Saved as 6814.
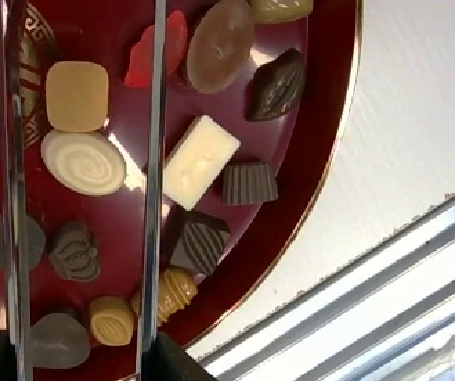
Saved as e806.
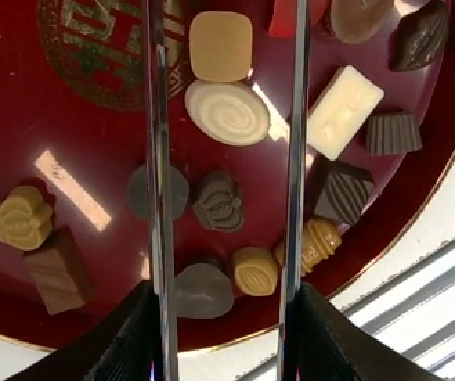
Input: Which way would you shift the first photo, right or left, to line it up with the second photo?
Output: right
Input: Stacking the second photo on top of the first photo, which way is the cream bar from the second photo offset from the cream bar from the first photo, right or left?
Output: right
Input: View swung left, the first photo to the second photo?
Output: yes
